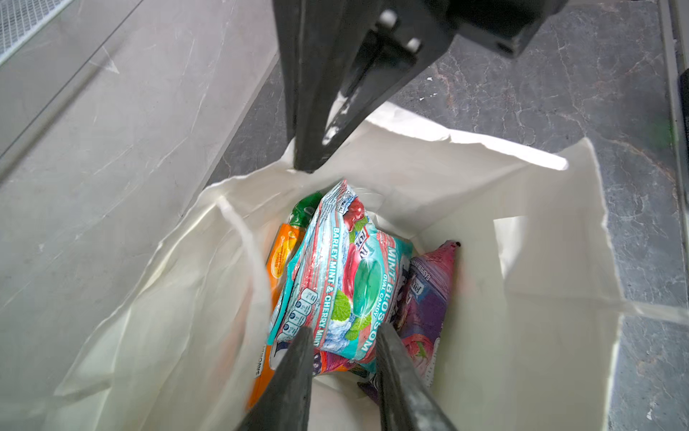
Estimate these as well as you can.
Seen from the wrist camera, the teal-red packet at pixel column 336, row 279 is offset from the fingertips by 7 millimetres to the left.
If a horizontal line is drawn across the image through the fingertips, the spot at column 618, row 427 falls below it.
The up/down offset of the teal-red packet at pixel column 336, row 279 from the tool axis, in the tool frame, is 53 millimetres down.
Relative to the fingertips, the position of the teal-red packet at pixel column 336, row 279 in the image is higher.
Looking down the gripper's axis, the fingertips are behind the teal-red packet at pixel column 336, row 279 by 89 millimetres.
